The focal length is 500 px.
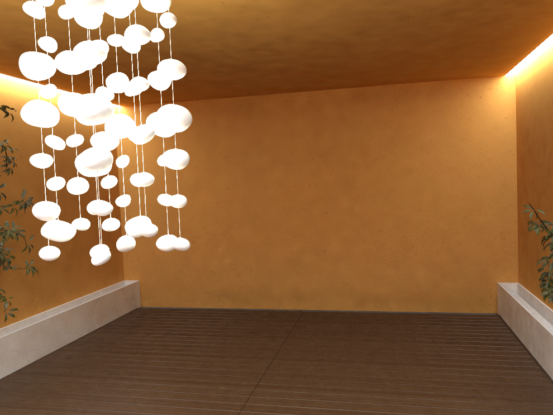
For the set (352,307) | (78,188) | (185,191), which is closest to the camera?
(78,188)

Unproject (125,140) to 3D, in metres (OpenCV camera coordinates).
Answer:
(-2.24, -0.99, 7.34)

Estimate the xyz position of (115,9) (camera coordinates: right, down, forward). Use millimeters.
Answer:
(-768, -948, 2370)

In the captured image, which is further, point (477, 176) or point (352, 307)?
point (352, 307)

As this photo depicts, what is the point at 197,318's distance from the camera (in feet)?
21.7

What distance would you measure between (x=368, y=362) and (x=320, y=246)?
2252 millimetres

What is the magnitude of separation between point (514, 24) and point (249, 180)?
12.8 feet

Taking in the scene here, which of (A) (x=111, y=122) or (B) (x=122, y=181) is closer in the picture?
(A) (x=111, y=122)

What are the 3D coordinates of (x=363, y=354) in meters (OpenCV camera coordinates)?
(0.88, 1.49, 5.02)

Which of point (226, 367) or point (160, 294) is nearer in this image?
point (226, 367)

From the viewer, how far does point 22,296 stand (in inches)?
213

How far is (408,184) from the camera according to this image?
21.3 ft

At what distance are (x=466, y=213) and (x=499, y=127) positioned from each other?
1151 millimetres

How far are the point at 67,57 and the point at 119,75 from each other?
0.24 m

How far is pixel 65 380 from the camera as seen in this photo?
4.65 meters

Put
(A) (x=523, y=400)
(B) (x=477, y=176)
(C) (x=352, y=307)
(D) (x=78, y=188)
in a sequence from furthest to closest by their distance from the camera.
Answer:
(C) (x=352, y=307)
(B) (x=477, y=176)
(A) (x=523, y=400)
(D) (x=78, y=188)

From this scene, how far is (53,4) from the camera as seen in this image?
3229 mm

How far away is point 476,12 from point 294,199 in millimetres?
3628

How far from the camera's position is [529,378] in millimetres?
4276

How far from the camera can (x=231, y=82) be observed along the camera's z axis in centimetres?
592

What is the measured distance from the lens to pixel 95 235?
6.79 meters

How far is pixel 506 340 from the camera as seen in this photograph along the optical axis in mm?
5274

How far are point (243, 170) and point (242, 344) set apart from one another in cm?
254
